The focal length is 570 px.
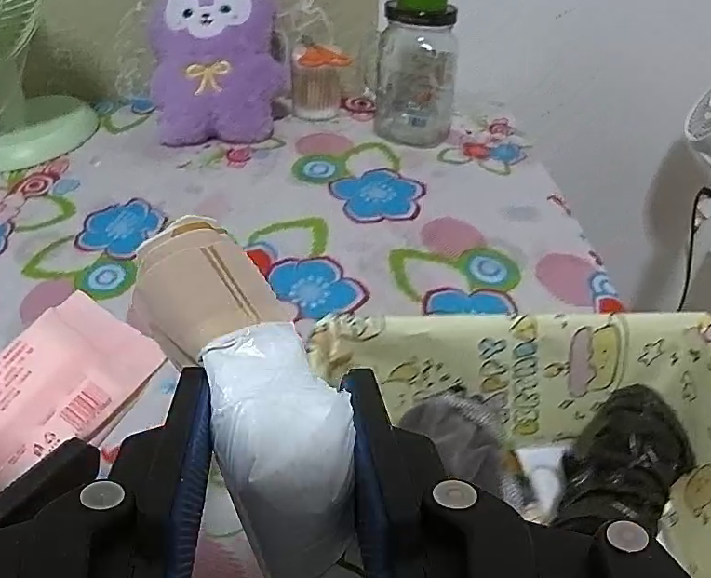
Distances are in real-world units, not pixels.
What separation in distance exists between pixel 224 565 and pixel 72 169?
0.434 meters

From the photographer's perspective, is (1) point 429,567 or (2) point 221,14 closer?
(1) point 429,567

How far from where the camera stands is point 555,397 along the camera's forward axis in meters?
0.258

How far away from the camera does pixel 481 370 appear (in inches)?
9.56

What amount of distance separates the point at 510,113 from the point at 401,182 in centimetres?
24.2

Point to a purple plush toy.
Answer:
(215,60)

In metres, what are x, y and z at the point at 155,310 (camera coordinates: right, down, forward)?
(-0.045, 0.005, 0.125)

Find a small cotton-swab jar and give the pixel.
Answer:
(316, 85)

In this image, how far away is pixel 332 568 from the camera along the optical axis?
0.111 meters

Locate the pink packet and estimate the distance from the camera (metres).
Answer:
(37, 404), 0.128 metres

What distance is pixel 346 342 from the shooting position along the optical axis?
0.747 ft

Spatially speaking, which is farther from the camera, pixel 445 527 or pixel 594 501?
pixel 594 501

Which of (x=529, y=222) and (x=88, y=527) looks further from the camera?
(x=529, y=222)

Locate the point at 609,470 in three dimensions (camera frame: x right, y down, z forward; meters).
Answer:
(0.110, 0.078, 0.221)

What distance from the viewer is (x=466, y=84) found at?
2.242 ft

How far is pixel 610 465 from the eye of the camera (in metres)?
0.223

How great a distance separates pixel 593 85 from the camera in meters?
0.689

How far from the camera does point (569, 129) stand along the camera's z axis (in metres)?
0.730

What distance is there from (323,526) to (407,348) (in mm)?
131

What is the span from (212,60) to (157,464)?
518mm
